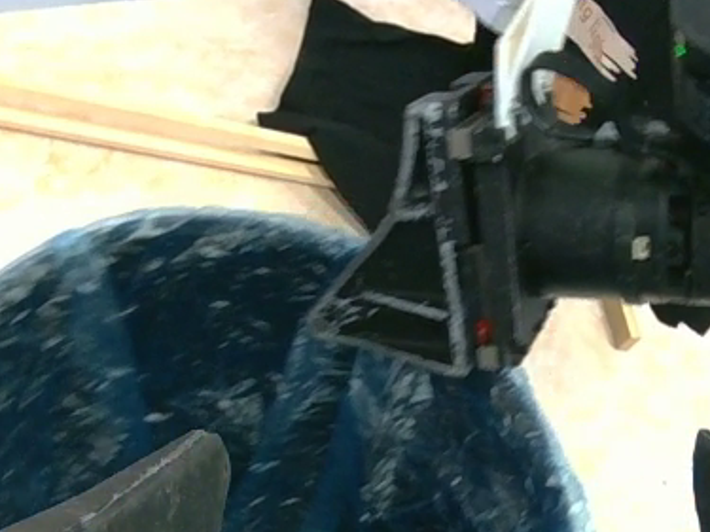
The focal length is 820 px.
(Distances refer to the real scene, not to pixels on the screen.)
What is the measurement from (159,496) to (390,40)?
2.643 ft

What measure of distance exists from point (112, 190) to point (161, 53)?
0.558 ft

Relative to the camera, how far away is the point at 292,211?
0.693 metres

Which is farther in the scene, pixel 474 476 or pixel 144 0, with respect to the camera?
pixel 144 0

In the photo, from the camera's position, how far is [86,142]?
662 millimetres

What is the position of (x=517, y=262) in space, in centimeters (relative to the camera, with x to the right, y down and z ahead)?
(5.5, -0.1, 27.2)

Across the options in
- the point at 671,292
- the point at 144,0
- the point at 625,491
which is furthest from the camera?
the point at 144,0

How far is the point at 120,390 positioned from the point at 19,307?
0.158 feet

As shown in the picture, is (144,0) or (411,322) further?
(144,0)

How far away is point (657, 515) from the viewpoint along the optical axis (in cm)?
62.5

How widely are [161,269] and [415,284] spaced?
0.091 metres

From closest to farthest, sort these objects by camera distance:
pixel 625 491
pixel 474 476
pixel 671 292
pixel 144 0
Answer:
pixel 671 292 < pixel 474 476 < pixel 625 491 < pixel 144 0

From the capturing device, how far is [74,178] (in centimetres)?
64.0

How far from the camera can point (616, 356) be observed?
0.718m

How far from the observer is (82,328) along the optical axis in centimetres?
29.3

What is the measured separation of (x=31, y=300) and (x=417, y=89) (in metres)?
0.608

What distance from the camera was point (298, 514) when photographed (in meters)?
0.308

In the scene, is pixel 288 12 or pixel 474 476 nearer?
pixel 474 476

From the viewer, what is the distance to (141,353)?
0.304 metres

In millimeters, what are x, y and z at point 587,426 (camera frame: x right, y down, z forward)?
(194, 134, 657)

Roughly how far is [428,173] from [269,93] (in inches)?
20.41

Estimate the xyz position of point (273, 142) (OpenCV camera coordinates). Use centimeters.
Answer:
(-6.2, -9.7, 67.8)

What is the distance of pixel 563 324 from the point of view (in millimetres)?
720
